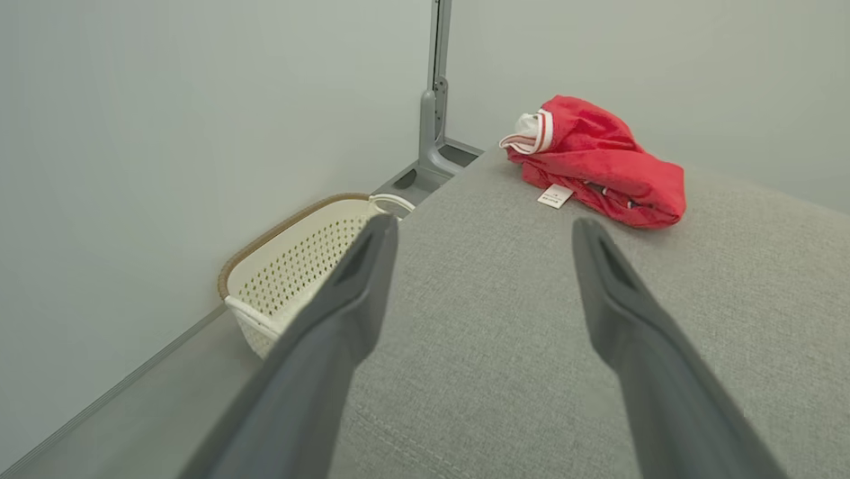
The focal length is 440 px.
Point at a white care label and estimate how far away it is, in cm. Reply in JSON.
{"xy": [556, 194], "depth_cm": 45.5}
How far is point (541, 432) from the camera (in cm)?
27.0
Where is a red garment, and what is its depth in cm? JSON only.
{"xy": [576, 149], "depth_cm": 44.2}
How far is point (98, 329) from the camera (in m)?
0.48
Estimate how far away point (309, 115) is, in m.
0.67
